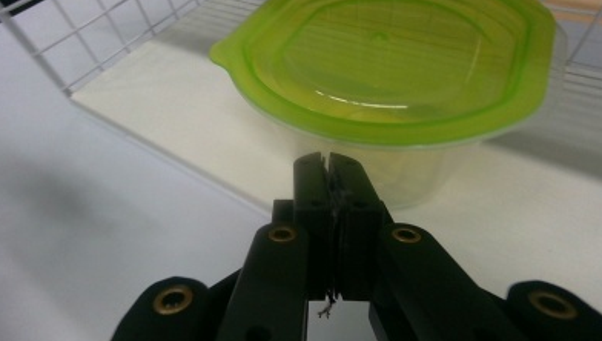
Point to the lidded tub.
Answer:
[395, 82]

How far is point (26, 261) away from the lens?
16.1cm

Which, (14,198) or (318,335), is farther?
(14,198)

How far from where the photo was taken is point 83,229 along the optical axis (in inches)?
6.66

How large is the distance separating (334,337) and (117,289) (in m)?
0.098

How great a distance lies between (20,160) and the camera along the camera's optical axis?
0.205 metres

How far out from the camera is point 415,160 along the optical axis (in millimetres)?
154

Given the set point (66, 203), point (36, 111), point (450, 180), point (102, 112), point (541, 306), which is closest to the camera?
point (541, 306)

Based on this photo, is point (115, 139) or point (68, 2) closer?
point (115, 139)

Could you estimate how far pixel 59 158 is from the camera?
202 millimetres

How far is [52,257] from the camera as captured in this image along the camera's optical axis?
0.528 feet

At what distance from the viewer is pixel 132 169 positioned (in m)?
0.191

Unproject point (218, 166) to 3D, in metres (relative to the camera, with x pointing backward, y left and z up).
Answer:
(-0.169, 0.042, 0.002)

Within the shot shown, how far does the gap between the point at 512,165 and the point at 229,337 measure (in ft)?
0.490

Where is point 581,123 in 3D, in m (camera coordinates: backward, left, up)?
(-0.161, -0.133, 0.022)

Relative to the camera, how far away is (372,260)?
0.079 meters

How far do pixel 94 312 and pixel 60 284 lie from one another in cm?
2.5

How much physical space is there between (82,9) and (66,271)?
0.296 metres
